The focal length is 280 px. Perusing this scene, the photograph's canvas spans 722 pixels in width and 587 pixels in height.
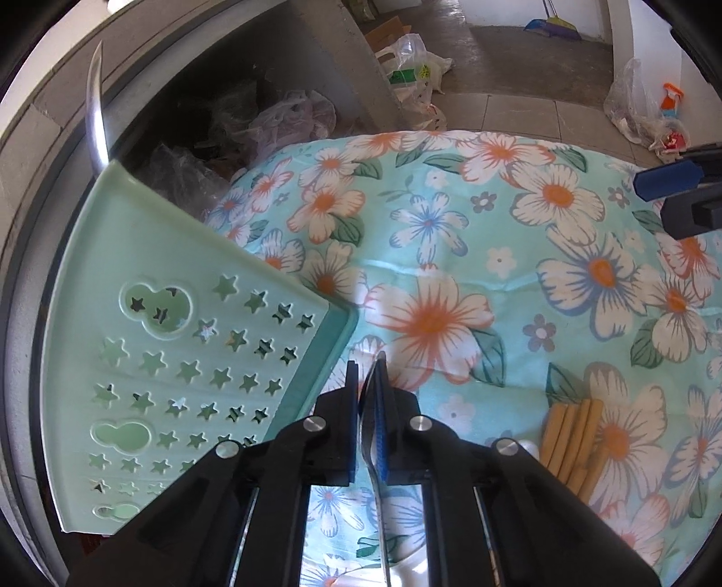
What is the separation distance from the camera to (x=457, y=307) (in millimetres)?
136

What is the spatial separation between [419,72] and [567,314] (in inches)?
30.38

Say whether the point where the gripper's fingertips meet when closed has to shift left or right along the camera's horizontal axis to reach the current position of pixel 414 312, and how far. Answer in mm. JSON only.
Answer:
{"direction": "right", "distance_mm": 28}

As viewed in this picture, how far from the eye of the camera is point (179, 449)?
0.311ft

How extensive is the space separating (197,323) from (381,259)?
0.351ft

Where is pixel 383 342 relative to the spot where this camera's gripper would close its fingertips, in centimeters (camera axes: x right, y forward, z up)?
(1.2, 1.1, 1.5)

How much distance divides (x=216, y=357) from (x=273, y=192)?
8.01 inches

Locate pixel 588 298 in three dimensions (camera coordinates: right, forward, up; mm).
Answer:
(113, 104, 3)

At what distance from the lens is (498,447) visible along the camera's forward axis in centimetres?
6.4

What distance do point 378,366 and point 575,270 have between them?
0.113 meters

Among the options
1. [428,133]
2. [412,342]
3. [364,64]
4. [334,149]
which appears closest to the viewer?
[412,342]

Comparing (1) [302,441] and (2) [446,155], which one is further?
(2) [446,155]

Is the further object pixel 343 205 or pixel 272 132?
pixel 272 132

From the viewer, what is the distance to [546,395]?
100mm

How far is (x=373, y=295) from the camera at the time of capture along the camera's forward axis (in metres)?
0.155

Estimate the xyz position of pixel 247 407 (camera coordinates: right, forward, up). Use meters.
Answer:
(-0.056, 0.122, -0.051)

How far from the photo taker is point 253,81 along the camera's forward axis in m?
0.389

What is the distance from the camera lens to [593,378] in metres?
0.091

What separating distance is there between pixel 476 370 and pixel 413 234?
0.086m

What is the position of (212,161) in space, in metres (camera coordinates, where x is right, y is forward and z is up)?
(-0.326, 0.486, 0.313)

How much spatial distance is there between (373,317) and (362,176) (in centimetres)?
11.8

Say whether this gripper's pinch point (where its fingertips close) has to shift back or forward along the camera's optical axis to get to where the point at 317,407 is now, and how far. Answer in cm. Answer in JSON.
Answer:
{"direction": "back", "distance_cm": 3.9}

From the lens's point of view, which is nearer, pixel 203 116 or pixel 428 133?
pixel 428 133

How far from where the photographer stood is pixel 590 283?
10.6 centimetres

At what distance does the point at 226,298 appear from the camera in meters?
0.097

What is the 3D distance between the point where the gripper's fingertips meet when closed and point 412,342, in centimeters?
3.0

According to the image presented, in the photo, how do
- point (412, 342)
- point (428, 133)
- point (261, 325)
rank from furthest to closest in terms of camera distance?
point (428, 133)
point (412, 342)
point (261, 325)
